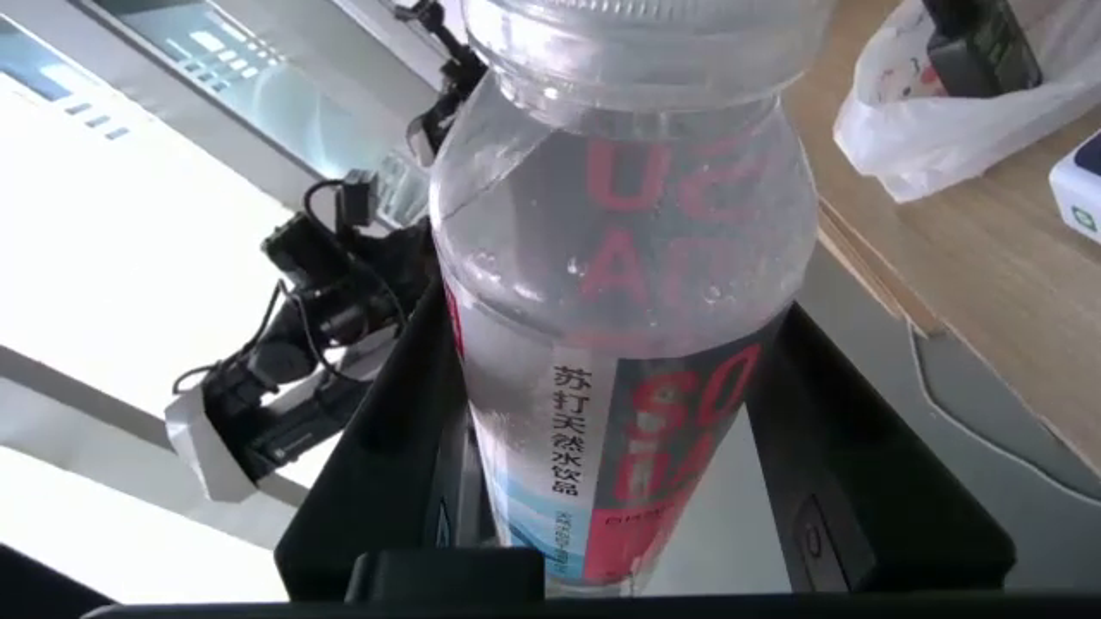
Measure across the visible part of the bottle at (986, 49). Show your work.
Actual span ≈ 8.1 cm
Opposite edges: (928, 49), (1031, 49)
Apparent span = 1031 - 928 = 103 px
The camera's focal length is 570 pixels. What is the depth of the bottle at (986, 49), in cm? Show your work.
Depth = focal length · actual span / apparent span = 570 · 8.1 / 103 = 44.8 cm
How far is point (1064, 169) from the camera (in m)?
0.35
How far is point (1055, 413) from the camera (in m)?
0.33
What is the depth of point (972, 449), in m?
0.98
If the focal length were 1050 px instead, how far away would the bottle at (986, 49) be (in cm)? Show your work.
Depth = focal length · actual span / apparent span = 1050 · 8.1 / 103 = 82.6 cm
